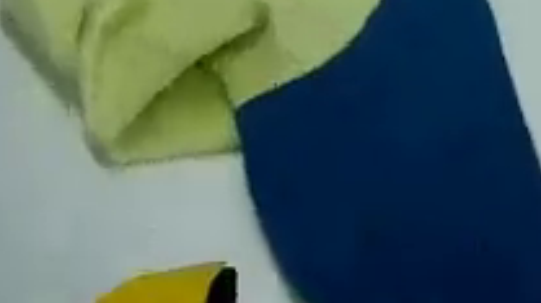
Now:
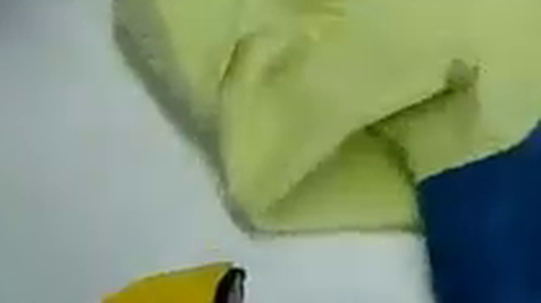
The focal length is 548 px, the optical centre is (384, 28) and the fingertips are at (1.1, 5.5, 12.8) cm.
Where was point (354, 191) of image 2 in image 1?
[186, 121]
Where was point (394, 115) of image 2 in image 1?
[215, 52]
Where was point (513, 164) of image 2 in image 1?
[322, 87]
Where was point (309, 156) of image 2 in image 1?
[145, 94]
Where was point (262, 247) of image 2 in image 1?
[117, 179]
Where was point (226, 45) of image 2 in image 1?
[79, 9]
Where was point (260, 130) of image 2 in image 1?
[105, 76]
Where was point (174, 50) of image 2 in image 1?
[39, 18]
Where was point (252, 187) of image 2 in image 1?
[103, 125]
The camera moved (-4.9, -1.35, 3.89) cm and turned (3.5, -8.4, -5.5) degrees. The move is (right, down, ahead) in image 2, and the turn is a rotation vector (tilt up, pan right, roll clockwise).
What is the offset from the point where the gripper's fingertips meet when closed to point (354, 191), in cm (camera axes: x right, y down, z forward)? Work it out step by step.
In image 1: (186, 121)
Lens distortion: too large to triangulate
Estimated depth ≈ 21.4 cm
Right of the camera ≈ -1.2 cm
Down from the camera ≈ 6.6 cm
Offset = (right, down, depth) - fingertips = (-1.2, 6.6, 21.4) - (1.1, 5.5, 12.8) = (-2.3, 1.1, 8.6) cm
Is that point where the fingertips would close? no
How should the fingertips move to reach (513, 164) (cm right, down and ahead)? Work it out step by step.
In image 1: (322, 87)
Lens distortion: small
With the camera's turn undone = (322, 87) rotated by (-3.5, 8.4, 5.5) degrees = (395, 118)
Parallax in x = 395 - 513 = -118 px
Pixels from centre = 395 - 384 = 11 px
Depth = (focal length · move right - pixels from centre · move ahead) / parallax = (548 · (-4.9) - 11 · 3.89) / (-118) = (-2685.2 - 42.79) / (-118) = -2727.99 / (-118) = 23.1 cm
Right of the camera ≈ 5.7 cm
Down from the camera ≈ 6.0 cm
Offset = (right, down, depth) - fingertips = (5.7, 6.0, 23.1) - (1.1, 5.5, 12.8) = (4.6, 0.5, 10.3) cm
Is that point where the fingertips would close? no
